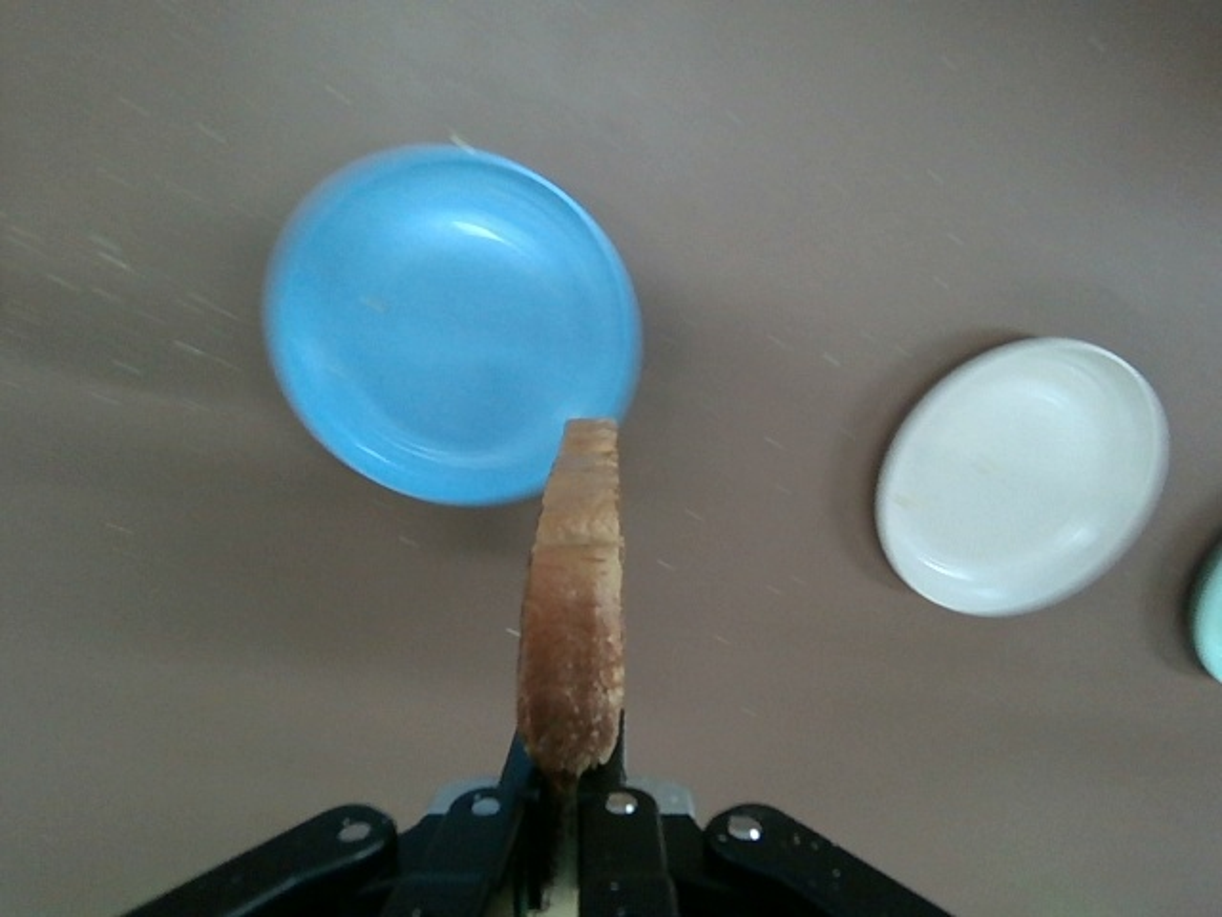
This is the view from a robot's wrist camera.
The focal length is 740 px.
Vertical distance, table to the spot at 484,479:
16 mm
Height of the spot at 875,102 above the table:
0 mm
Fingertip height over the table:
311 mm
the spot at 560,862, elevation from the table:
349 mm
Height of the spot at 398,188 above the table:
17 mm
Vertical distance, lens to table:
439 mm
